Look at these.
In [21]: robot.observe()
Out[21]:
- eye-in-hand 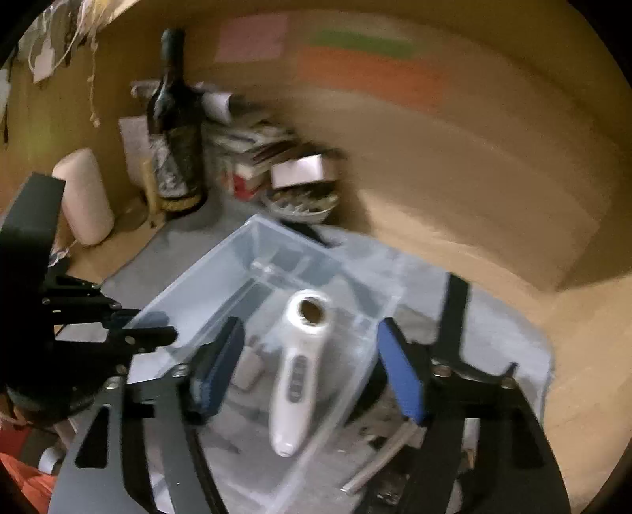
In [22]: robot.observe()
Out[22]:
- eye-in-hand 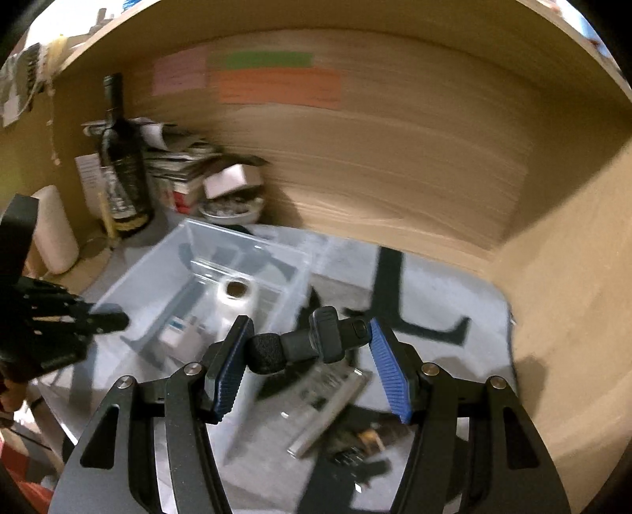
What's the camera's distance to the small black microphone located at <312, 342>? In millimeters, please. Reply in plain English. That's 105 millimeters.
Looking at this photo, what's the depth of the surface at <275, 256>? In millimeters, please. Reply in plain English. Looks like 251 millimeters.
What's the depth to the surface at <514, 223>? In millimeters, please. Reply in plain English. Roughly 288 millimeters from the viewpoint.
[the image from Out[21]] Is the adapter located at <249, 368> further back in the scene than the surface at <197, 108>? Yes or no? no
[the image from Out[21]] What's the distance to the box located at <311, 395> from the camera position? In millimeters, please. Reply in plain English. 180 millimeters.
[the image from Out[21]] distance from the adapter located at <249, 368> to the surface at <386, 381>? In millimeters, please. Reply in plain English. Roughly 133 millimeters in a straight line.
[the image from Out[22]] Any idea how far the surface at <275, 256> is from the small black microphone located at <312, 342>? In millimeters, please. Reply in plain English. It's about 157 millimeters.
